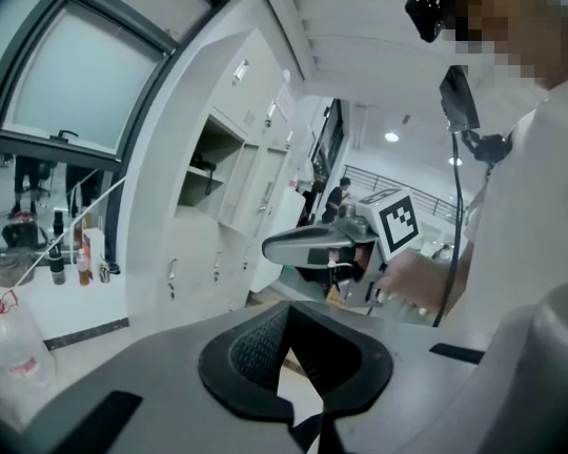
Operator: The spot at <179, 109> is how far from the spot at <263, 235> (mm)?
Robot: Somewhere around 978 mm.
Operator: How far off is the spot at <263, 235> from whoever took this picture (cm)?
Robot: Roughly 125.5 cm from the viewpoint.
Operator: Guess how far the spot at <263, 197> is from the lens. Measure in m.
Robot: Maybe 0.678 m.
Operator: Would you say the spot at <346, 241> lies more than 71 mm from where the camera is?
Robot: yes
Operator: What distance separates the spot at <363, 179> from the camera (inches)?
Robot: Its depth is about 219.2 in.
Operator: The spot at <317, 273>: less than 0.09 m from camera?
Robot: no
